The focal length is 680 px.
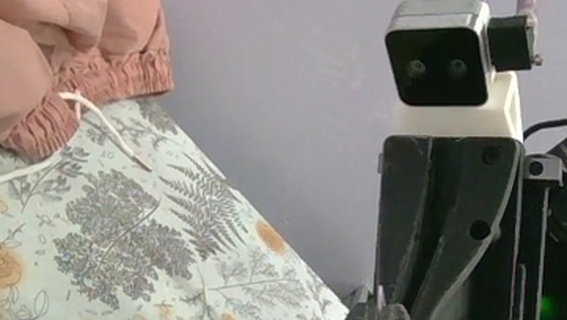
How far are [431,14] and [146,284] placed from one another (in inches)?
11.64

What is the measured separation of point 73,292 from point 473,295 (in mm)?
264

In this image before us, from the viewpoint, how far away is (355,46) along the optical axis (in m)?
0.709

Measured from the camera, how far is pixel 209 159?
30.01 inches

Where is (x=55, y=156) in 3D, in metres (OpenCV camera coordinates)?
(-0.158, -0.001, 0.512)

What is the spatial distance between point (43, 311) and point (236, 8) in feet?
1.358

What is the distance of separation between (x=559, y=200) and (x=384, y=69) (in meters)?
0.402

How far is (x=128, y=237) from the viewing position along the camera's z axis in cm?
50.9

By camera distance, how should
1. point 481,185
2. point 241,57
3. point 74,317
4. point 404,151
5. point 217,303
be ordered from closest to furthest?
point 481,185
point 404,151
point 74,317
point 217,303
point 241,57

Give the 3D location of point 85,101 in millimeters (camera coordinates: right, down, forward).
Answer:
(-150, -44, 561)

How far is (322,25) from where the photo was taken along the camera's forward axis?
0.710 metres

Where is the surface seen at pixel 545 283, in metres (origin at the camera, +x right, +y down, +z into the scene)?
(0.146, 0.068, 0.355)

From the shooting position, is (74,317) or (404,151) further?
(74,317)

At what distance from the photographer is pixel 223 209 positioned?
66.0 cm

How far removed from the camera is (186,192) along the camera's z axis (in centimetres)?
62.5

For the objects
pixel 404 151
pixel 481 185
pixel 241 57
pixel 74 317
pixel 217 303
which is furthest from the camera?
pixel 241 57

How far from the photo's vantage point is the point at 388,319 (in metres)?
0.126

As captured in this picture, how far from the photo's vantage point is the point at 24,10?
1.447 feet

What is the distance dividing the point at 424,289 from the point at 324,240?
0.539 metres

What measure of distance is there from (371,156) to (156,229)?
10.92 inches

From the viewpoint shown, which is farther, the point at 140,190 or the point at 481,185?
the point at 140,190

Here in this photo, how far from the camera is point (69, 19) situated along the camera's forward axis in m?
0.482
